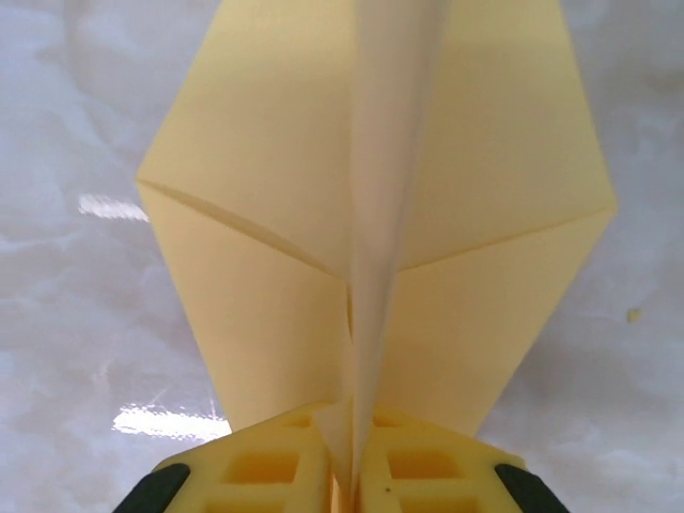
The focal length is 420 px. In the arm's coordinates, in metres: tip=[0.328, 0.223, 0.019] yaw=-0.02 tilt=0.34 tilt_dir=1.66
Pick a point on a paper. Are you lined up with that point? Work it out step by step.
Paper: at (246, 170)
Spot straight below the gripper: (346, 397)
Error right in the picture ≈ -0.021 m
Error up in the picture ≈ 0.055 m
Picture right, in the arm's axes = (cos(yaw), sin(yaw)) = (cos(-0.02), sin(-0.02)) = (1.000, -0.020)
Picture up, in the arm's axes = (-sin(yaw), cos(yaw)) = (0.020, 1.000)
Move = error right × picture right + error up × picture up = -0.021 × (1.000, -0.020) + 0.055 × (0.020, 1.000) = (-0.020, 0.055) m
Target = tip + move = (0.328, 0.223) + (-0.020, 0.055) = (0.308, 0.278) m
Distance to move = √((-0.020)² + 0.055²) = 0.059 m
Lined up (within 0.02 m)? 0.059 ≥ 0.02, so no
